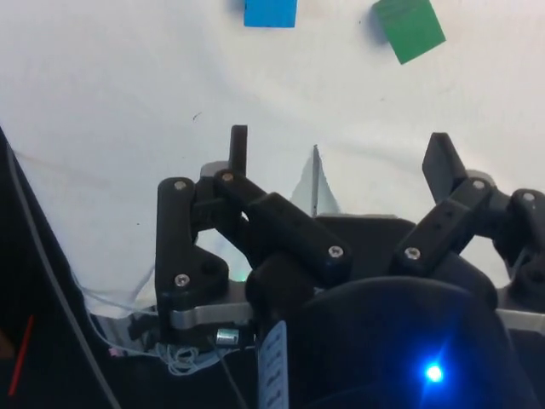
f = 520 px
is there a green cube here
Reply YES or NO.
YES
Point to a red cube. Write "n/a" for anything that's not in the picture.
n/a
